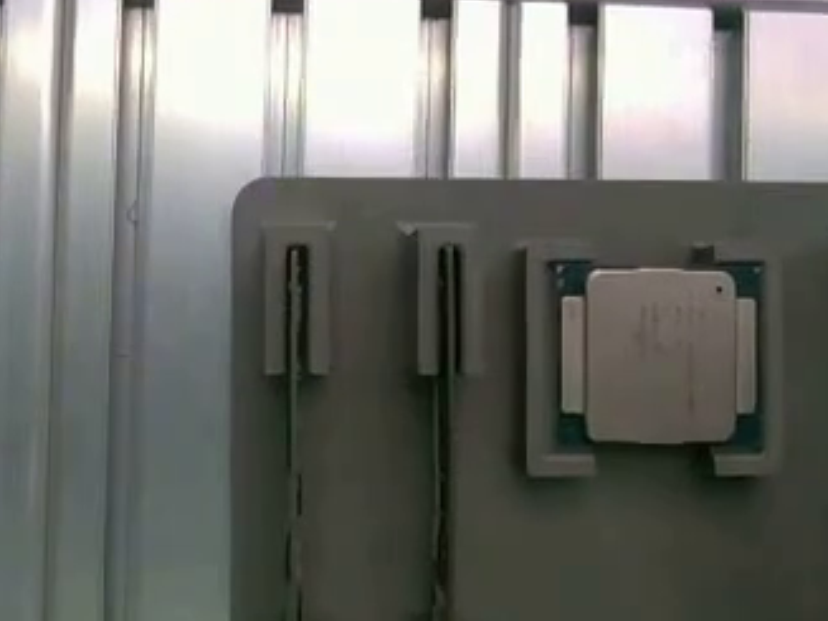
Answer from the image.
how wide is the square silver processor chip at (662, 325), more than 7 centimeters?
No
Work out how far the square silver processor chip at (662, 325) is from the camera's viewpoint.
Its depth is about 24.4 centimeters.
